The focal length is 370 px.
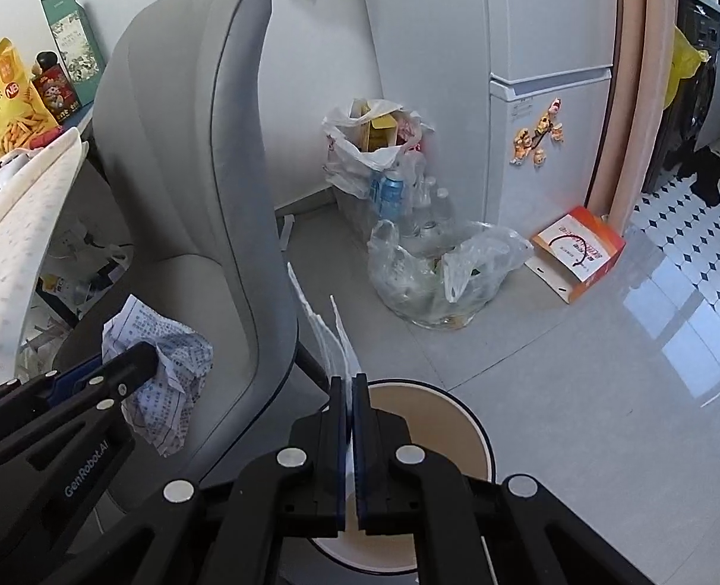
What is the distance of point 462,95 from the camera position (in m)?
0.728

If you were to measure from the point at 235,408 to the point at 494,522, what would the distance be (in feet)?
1.451

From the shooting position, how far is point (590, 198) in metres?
1.002

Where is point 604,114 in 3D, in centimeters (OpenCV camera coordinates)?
(70.3, -50.2, 77.4)

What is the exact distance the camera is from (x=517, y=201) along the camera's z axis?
839 millimetres

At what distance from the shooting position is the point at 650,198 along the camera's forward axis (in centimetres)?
115.5

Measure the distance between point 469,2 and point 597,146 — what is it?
0.605 m

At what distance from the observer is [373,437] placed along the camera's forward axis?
8.9cm

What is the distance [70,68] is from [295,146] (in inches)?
30.20

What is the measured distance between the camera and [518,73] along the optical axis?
572mm

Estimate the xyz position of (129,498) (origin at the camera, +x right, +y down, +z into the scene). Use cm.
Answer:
(-31.9, 29.1, 37.5)

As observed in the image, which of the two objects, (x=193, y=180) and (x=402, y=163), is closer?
(x=193, y=180)

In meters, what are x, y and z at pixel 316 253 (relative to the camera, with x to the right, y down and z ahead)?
(-0.141, -0.127, 1.192)

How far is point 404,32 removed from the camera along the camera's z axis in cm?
75.7

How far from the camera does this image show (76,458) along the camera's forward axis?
0.069 metres

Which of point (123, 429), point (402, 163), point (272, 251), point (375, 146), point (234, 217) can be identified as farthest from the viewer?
point (375, 146)

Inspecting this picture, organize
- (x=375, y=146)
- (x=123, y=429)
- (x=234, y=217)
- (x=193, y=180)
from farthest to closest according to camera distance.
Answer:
(x=375, y=146) → (x=193, y=180) → (x=234, y=217) → (x=123, y=429)

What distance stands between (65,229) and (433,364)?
1.212m

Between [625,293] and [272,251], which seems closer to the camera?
[272,251]

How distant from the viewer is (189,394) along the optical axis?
17.7cm

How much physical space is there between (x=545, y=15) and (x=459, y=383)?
85.9 cm

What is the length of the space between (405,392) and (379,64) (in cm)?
96.6

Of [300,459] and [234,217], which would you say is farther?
[234,217]
